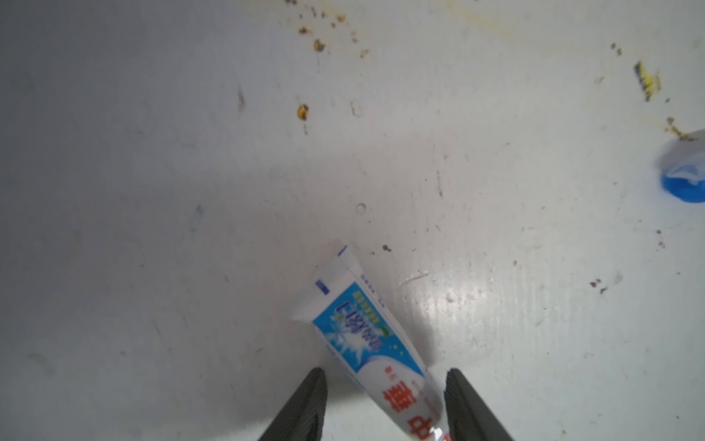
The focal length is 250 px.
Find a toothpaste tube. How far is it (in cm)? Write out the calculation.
Location: (365, 339)
Edges: (315, 278), (441, 411)
Size in pixels = √((441 − 315)² + (411 − 278)²) = 183 px
True size ≈ 6.5 cm
Depth = focal length × true size / size in pixels = 250 × 6.5 / 183 = 8.9 cm
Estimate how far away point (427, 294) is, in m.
0.10
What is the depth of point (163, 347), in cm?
8.6
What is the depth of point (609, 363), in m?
0.12
